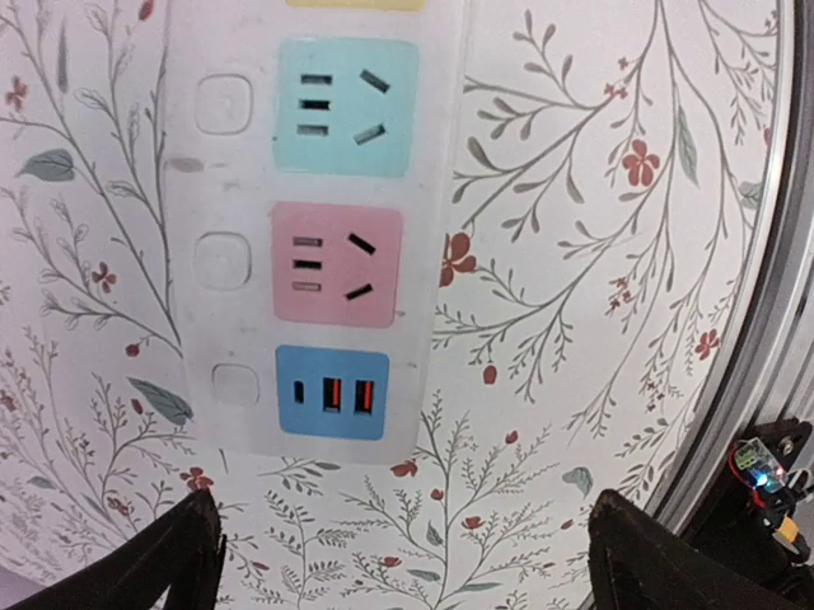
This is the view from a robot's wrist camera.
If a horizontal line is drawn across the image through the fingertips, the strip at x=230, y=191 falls above it.
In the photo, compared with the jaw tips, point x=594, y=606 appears lower.
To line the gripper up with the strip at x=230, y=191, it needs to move 0.045m to the left.
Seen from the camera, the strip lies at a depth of 0.104m.
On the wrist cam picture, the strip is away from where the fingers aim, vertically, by 0.068m up.
